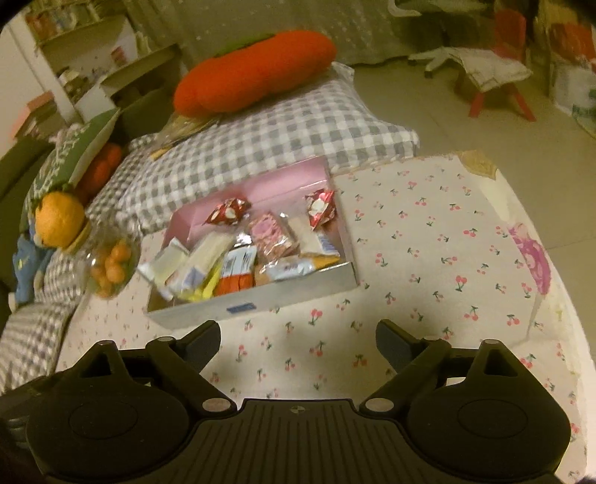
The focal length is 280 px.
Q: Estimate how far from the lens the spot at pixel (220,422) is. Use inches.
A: About 2.0 inches
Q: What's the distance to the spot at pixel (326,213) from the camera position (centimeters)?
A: About 32.1 centimeters
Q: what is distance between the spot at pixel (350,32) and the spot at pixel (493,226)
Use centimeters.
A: About 187.2 centimeters
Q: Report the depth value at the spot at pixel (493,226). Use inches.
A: About 10.6 inches
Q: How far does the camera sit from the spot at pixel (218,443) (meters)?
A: About 0.044 meters
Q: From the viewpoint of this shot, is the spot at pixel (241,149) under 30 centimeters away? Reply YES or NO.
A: NO
